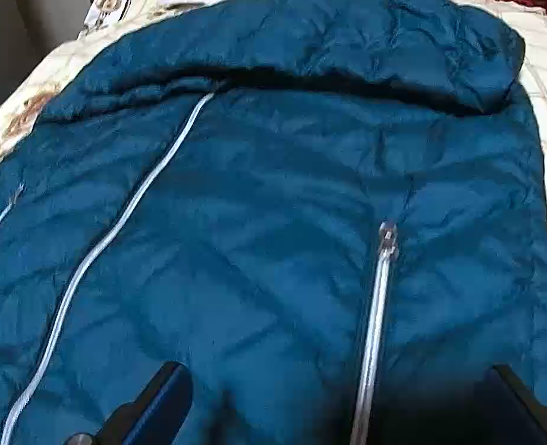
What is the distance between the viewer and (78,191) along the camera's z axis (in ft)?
0.84

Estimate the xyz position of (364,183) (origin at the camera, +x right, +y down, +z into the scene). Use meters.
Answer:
(0.053, -0.023, 0.209)

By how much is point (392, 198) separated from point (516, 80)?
6.54 inches

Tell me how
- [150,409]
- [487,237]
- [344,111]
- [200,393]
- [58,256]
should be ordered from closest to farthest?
[150,409]
[200,393]
[487,237]
[58,256]
[344,111]

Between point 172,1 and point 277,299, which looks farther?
point 172,1

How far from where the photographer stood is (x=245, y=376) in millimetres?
142

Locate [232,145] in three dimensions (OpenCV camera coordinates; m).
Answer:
(-0.030, -0.054, 0.253)

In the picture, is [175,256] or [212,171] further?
[212,171]

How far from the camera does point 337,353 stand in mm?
144

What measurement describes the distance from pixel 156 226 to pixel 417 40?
0.25 metres

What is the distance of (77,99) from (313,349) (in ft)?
1.28

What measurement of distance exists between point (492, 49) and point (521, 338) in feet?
0.81

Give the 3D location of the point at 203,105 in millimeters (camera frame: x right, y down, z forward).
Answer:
(-65, -104, 310)

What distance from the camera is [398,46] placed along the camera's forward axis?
270 mm

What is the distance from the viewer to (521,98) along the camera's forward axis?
0.733 ft

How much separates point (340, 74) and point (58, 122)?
328mm

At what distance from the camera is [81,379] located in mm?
153

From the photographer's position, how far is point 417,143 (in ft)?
0.72

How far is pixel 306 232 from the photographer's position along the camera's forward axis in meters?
0.19

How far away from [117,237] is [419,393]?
0.19 m

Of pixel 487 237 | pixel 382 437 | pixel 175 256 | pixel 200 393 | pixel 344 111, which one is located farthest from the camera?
pixel 344 111

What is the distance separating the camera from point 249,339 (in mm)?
152

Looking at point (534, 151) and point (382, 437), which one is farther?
point (534, 151)
